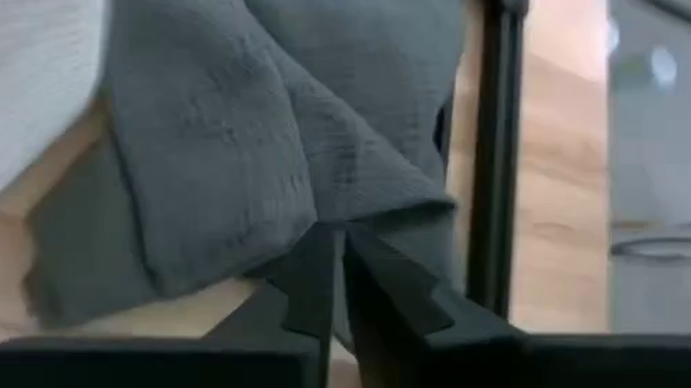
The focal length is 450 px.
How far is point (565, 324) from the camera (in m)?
0.30
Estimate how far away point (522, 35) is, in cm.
32.7
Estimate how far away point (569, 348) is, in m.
0.03
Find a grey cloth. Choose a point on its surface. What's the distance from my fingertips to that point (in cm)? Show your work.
Where the fingertips would meet: at (351, 248), depth ≈ 10.9 cm
Grey cloth: at (280, 71), depth ≈ 22.5 cm
Forward = object depth − fingertip depth = 22.5 − 10.9 = 11.6 cm
Right of the fingertips ≈ -2.4 cm
Down from the fingertips ≈ -6.8 cm
Distance = √(forward² + right² + down²) = √(11.6² + (-2.4)² + (-6.8)²) = 13.7 cm
